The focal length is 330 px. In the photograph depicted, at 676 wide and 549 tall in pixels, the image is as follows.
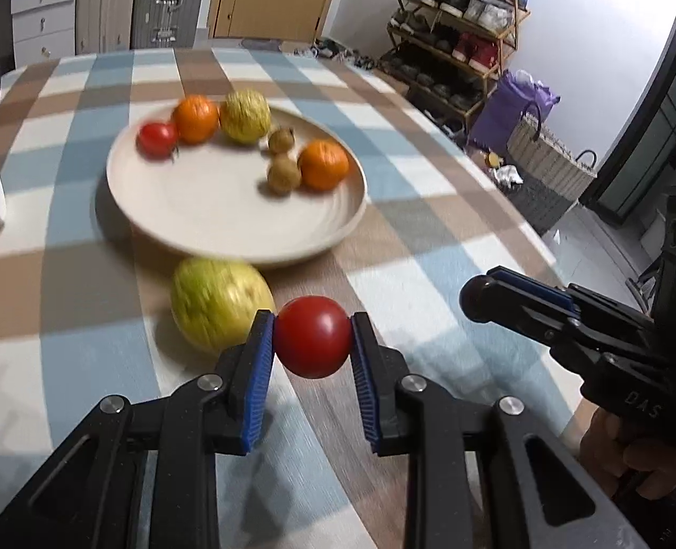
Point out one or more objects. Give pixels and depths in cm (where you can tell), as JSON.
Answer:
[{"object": "red tomato", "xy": [313, 344], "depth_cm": 11.4}, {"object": "plate", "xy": [214, 217], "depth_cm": 23.8}, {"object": "shoe rack", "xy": [459, 25]}, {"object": "checked tablecloth", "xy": [55, 307], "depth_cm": 15.3}, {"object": "small tomato", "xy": [157, 140], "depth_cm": 23.9}, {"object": "large yellow-green fruit", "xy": [220, 304], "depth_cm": 15.0}]

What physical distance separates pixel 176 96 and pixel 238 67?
16.3 cm

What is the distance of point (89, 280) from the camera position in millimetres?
174

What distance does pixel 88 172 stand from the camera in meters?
0.222

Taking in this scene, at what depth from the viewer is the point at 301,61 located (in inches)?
21.18

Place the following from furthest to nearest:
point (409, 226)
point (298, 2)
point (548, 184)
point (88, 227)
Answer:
point (298, 2) → point (548, 184) → point (409, 226) → point (88, 227)

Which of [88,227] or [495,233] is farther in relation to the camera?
[495,233]

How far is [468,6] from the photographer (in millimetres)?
1200

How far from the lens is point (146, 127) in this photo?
235 mm

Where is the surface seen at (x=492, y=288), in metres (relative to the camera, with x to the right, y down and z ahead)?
(0.060, 0.007, 0.118)

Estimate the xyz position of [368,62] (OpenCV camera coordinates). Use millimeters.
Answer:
(247, -1493, 1970)

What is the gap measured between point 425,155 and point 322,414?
1.242ft

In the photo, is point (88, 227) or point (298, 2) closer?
point (88, 227)

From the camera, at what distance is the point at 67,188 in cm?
20.4

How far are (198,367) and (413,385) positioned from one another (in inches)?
5.51

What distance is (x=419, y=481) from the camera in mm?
53

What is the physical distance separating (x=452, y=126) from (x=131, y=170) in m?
1.837

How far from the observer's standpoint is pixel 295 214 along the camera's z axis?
0.269 metres
